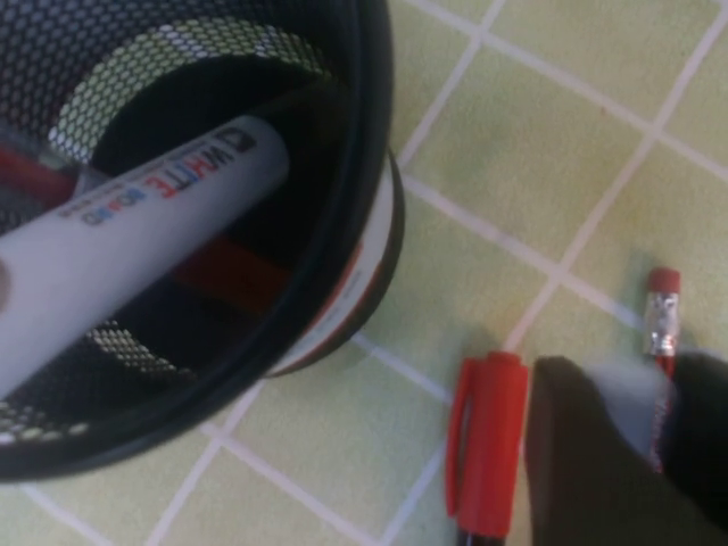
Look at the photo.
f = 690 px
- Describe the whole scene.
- A black mesh holder with a whiteboard marker inside sits over a tiled surface with pale lines. A pen with a red cap and a pencil with a reddish eraser lie on the tiles. Blurry dark gripper fingers show at the lower right.
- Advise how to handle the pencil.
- Grip it gently around the shaft.
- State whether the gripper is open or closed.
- The gripper looks partly open, with a gap between its dark fingers.
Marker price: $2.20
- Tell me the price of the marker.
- The marker costs $2.20.
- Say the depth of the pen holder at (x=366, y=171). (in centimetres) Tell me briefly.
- I'd estimate 8.2 cm.
